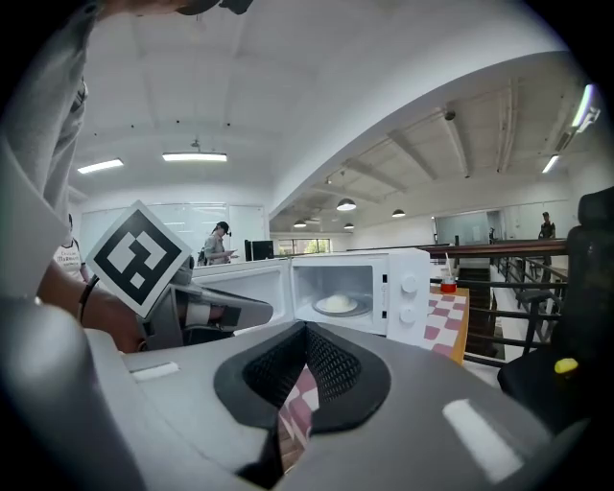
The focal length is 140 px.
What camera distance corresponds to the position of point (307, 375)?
0.853ft

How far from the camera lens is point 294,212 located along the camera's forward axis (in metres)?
5.316

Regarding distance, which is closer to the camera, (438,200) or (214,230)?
(214,230)

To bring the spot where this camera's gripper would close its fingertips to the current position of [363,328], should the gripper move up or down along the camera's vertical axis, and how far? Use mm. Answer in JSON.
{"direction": "down", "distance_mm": 191}

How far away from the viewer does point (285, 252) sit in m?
5.183

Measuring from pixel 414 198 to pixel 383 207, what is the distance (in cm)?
128.3

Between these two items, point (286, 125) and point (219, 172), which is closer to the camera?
point (286, 125)

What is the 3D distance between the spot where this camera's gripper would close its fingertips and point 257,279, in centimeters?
37.1

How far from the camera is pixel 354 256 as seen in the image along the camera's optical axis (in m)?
0.407

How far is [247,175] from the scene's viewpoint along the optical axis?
3.490 m

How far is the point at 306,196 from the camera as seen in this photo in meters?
5.065

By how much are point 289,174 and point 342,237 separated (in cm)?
420.4

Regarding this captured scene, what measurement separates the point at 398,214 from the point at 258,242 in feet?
16.667

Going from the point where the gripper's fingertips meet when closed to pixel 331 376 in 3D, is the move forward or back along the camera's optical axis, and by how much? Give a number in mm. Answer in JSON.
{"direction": "back", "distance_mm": 35}

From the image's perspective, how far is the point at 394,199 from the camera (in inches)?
200.15

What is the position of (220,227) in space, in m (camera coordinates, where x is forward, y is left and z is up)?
(1.969, 1.300, 0.301)

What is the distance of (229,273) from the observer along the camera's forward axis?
14.46 inches

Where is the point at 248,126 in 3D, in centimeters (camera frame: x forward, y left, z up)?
(241.0, 123.0, 257.6)

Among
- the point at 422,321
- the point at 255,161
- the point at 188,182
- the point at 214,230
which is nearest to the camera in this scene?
the point at 422,321

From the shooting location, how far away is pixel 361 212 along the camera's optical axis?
603.3 cm

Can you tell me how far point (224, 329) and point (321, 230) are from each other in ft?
19.177

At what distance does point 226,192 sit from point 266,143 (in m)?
1.557

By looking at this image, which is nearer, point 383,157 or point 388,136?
point 388,136

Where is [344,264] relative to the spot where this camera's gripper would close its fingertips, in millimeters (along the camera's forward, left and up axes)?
(316, -119, 4)

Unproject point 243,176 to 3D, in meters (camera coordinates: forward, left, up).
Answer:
(3.437, 1.694, 1.882)

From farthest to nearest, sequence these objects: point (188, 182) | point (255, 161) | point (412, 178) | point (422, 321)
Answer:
point (412, 178)
point (255, 161)
point (188, 182)
point (422, 321)

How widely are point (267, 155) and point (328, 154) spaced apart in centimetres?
258.3
